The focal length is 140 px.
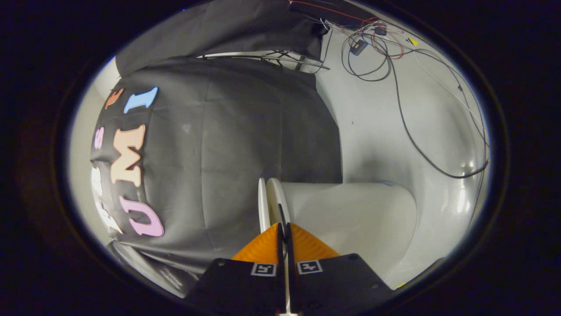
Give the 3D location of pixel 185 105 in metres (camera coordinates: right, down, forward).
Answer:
(-0.424, -0.273, 0.441)

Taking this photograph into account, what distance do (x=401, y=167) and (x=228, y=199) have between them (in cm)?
57.6

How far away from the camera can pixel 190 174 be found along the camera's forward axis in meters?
0.467

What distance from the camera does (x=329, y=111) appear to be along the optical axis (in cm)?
58.6

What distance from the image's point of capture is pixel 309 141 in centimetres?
55.7

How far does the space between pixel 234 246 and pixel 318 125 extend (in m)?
0.740

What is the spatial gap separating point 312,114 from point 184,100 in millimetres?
573

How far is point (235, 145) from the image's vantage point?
499 mm

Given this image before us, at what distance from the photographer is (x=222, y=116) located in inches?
18.91

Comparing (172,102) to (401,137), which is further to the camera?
(172,102)

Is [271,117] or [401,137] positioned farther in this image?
[271,117]

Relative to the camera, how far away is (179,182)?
45.7cm

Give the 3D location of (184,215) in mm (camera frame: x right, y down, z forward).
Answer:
(-441, 276, 455)

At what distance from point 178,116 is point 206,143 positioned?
0.686 ft

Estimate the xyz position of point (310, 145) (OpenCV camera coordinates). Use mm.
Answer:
(104, -69, 557)

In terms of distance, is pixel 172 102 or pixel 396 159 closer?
pixel 396 159

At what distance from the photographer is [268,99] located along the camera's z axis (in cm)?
53.0

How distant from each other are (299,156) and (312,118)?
196 mm

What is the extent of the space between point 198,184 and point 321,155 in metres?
0.518

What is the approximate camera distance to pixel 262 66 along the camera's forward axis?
0.538m

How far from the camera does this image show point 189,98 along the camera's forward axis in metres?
0.442
